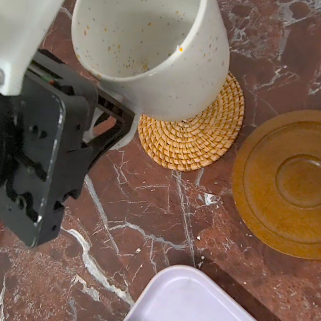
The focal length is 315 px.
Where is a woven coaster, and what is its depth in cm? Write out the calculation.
Position in the image: (194, 137)
Endpoints: (147, 154), (244, 105)
Size in pixels = √((244 - 147)² + (154 - 105)²) = 109 px
True size ≈ 10.0 cm
Distance from the camera = focal length × true size / size in pixels = 315 × 10.0 / 109 = 28.9 cm
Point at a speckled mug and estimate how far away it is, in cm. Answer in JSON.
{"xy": [147, 28], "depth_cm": 25.3}
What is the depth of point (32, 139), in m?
0.124
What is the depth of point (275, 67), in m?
0.289
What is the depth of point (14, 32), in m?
0.121
